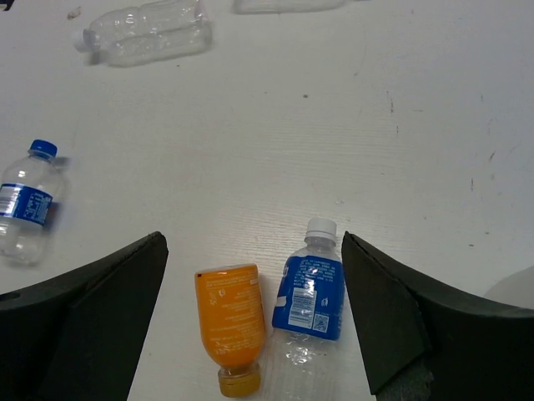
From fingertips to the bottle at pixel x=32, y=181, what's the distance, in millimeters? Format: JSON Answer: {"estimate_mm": 407}
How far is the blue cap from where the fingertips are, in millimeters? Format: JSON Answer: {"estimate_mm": 417}
